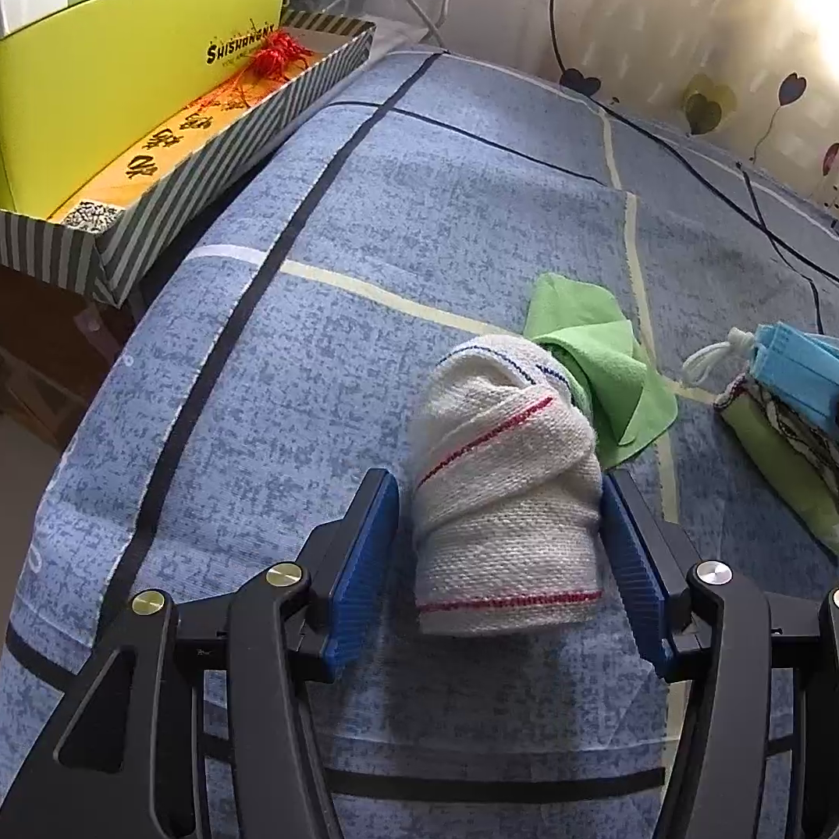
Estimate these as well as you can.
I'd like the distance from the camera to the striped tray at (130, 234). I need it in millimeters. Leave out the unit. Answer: 132
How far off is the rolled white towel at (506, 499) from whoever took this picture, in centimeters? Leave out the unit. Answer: 9.4
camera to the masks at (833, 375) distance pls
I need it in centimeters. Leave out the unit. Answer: 15.3
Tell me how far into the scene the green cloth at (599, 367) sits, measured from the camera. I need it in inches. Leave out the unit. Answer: 5.7
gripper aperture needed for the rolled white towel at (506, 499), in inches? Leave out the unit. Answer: 1.7
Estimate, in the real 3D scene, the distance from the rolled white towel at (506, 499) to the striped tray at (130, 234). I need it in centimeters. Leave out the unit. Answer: 15.7
